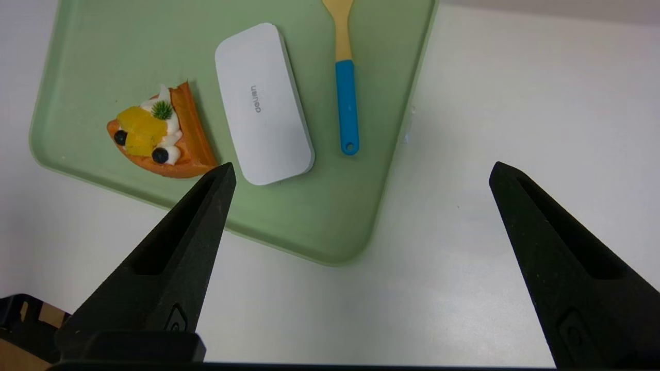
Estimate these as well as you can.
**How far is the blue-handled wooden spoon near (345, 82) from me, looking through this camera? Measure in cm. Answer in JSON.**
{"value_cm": 26.7}

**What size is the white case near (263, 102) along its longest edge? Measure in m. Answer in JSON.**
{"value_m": 0.130}

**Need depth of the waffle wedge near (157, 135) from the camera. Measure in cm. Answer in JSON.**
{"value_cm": 27.0}

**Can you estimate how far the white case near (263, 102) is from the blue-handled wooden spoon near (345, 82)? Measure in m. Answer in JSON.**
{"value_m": 0.067}

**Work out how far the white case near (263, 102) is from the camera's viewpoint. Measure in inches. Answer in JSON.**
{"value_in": 10.5}

